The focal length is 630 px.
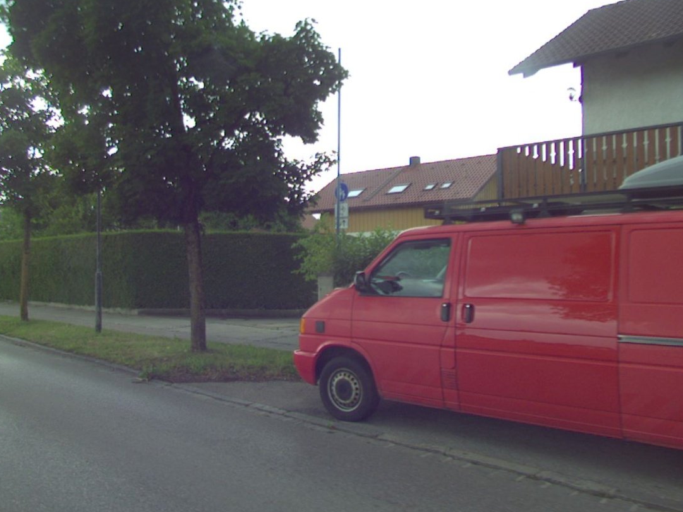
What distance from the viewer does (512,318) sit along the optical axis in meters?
5.11

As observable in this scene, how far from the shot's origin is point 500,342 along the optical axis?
517cm

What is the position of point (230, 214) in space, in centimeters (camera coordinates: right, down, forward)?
(-199, -72, 1105)

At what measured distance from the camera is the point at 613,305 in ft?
15.4

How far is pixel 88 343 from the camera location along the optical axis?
10585 mm

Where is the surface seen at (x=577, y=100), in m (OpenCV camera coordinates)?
(5.30, -3.45, 15.04)

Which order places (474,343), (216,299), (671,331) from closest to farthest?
(671,331), (474,343), (216,299)

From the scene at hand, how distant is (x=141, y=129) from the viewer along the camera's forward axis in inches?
333

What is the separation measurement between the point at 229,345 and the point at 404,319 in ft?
17.0

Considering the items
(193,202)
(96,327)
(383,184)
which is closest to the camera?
(193,202)

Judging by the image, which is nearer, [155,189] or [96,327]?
[155,189]

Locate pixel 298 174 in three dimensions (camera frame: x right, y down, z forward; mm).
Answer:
(-679, -1219, 9659)

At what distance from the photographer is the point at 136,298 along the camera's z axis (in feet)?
53.5

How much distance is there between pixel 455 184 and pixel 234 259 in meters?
22.1

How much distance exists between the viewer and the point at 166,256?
16.3m

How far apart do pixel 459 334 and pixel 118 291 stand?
523 inches

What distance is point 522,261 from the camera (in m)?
5.16

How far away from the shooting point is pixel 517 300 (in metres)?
5.13

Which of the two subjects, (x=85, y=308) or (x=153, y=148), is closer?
(x=153, y=148)

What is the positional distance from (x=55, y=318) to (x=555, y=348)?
14624 millimetres

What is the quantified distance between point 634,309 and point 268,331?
9202mm

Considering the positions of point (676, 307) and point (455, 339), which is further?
point (455, 339)

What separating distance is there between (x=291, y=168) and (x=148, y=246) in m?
8.03
